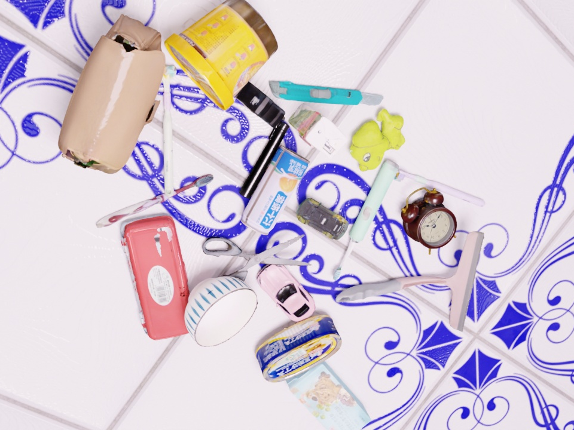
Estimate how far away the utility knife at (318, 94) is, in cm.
85.2
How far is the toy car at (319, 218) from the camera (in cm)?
89.9
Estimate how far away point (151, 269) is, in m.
0.835
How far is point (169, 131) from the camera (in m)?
0.786
